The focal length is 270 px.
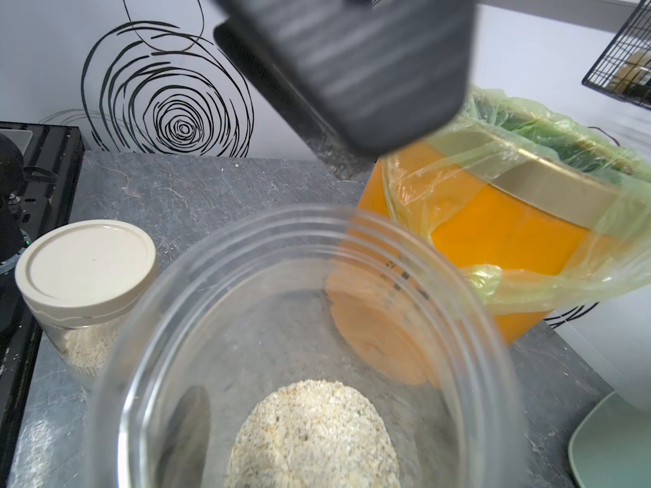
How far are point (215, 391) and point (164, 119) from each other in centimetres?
60.9

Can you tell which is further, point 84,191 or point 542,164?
point 84,191

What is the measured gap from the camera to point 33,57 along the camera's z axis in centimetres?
40.7

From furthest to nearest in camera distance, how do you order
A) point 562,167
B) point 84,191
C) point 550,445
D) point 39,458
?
1. point 84,191
2. point 550,445
3. point 39,458
4. point 562,167

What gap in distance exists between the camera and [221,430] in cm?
7.9

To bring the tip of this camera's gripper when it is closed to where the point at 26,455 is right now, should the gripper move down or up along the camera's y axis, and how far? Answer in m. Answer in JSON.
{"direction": "down", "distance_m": 0.100}

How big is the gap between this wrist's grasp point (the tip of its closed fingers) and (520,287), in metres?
0.17

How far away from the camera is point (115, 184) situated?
1.379 feet

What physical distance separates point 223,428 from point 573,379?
21.72 inches

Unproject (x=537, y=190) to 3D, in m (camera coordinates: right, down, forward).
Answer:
(0.131, -0.031, 0.177)

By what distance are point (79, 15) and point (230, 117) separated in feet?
0.88

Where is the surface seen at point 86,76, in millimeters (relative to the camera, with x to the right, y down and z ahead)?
(-417, -272, 449)

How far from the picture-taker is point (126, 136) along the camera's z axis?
1.742ft

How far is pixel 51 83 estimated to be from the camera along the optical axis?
1.424 ft

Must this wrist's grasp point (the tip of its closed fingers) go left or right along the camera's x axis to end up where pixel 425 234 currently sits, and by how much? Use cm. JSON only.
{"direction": "right", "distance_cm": 8.3}

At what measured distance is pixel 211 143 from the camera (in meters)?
0.62

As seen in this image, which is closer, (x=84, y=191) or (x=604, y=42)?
(x=84, y=191)

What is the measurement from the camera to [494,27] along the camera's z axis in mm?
586

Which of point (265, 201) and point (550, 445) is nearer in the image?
point (550, 445)

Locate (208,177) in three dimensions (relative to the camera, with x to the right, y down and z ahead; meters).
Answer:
(-0.224, -0.118, 0.506)

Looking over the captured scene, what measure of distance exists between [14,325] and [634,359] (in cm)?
81.4

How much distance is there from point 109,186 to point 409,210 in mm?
454

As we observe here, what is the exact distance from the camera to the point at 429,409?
0.11m

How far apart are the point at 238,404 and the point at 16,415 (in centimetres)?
25.6

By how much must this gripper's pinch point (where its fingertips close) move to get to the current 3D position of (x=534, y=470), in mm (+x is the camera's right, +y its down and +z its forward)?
(233, 183, 219)

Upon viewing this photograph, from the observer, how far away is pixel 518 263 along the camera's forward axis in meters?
0.20

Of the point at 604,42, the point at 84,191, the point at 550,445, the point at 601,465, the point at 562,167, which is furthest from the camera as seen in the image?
the point at 604,42
